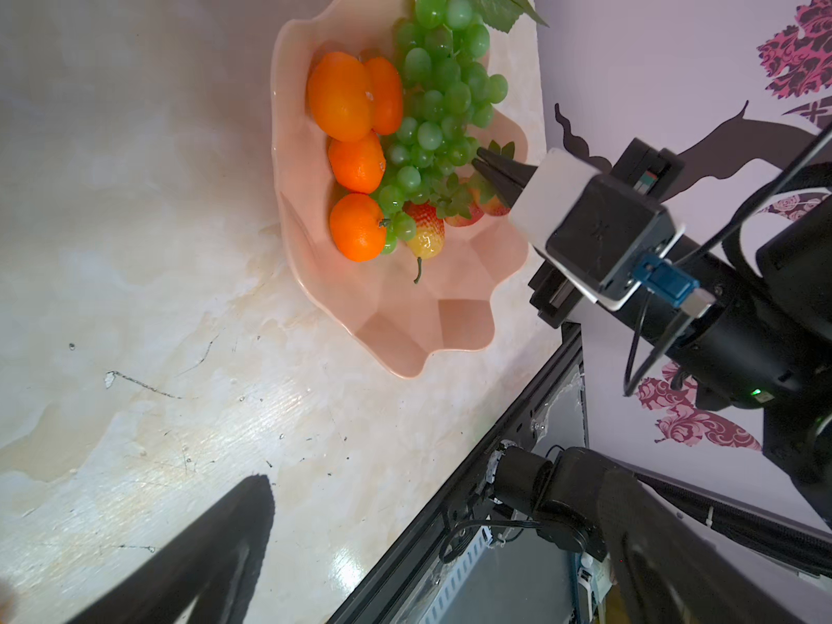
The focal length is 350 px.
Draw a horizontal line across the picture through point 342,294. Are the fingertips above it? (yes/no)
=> No.
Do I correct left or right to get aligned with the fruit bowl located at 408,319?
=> Left.
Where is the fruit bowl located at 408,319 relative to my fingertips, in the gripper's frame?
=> Left by 1.7 centimetres; down by 4.9 centimetres; forward by 17.7 centimetres.
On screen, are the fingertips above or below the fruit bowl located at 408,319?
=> Below.
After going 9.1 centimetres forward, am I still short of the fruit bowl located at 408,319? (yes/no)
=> Yes.
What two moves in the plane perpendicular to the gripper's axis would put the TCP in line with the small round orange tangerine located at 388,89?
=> Left by 2.7 centimetres; up by 9.9 centimetres.
